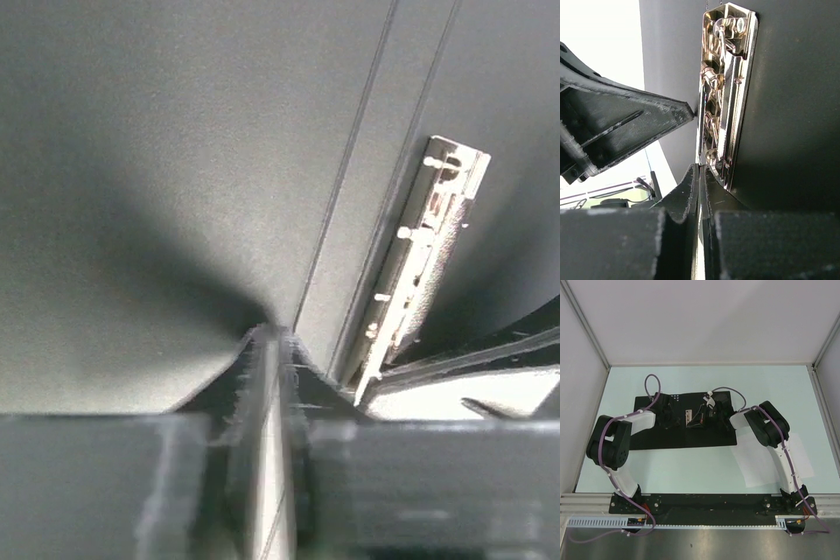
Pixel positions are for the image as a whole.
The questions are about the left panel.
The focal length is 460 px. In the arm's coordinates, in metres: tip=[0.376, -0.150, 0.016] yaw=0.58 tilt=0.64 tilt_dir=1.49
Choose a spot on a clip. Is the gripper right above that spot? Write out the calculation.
Clip: at (423, 251)
Spot straight below the gripper: (259, 331)
Error right in the picture: about 0.055 m
Error up in the picture: about 0.022 m
Picture right, in the arm's axes = (cos(yaw), sin(yaw)) = (cos(0.58), sin(0.58)) = (0.836, 0.548)
Picture up, in the arm's axes = (-sin(yaw), cos(yaw)) = (-0.548, 0.836)
Move = error right * picture right + error up * picture up = 0.055 * (0.836, 0.548) + 0.022 * (-0.548, 0.836) = (0.034, 0.049) m
New position = tip + move = (0.376, -0.150) + (0.034, 0.049) = (0.410, -0.101) m
Distance to move = sqrt(0.034^2 + 0.049^2) = 0.060 m
Lined up (within 0.02 m)? 0.060 >= 0.02, so no
